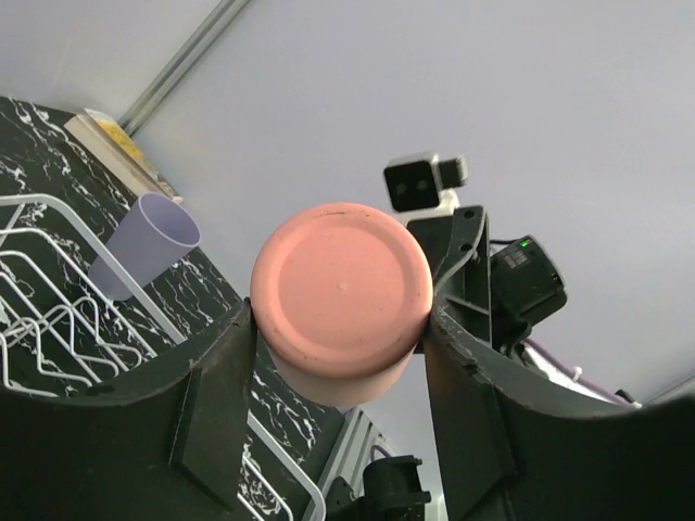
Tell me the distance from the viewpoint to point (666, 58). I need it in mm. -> 661 millimeters
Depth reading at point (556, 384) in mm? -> 83 millimeters
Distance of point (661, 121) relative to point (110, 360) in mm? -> 866 millimeters
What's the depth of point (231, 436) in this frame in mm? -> 103 millimeters
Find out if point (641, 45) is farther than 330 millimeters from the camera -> yes
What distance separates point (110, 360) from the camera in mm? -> 461 millimeters
